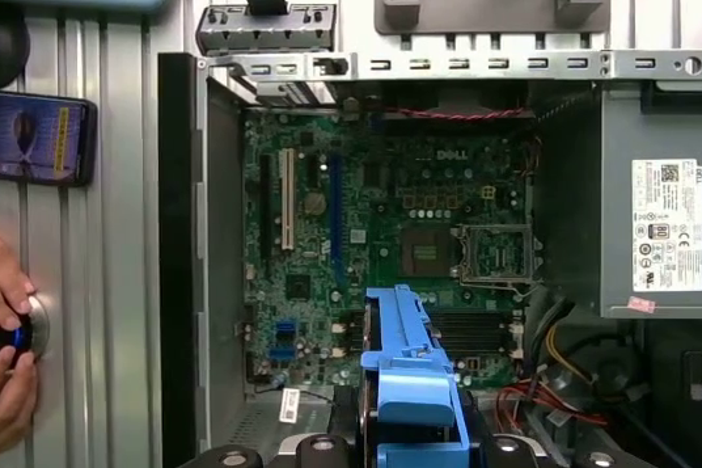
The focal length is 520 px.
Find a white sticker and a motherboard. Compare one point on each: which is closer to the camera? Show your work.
White sticker: pixel (668, 188), depth ~ 30.2 cm
Motherboard: pixel (360, 202), depth ~ 45.1 cm
Compare the depths: 30.2 < 45.1
Closer to the camera: white sticker
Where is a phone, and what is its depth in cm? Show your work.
Pixel: (37, 139)
Opposite edges: (19, 180), (27, 94)
Size in pixels = sqrt((27 - 19)**2 + (180 - 94)**2) = 86 px
True size ~ 7.9 cm
Depth = focal length * true size / size in pixels = 520 * 7.9 / 86 = 47.8 cm
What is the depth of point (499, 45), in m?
0.467
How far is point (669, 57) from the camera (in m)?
0.288
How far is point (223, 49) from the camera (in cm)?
34.3
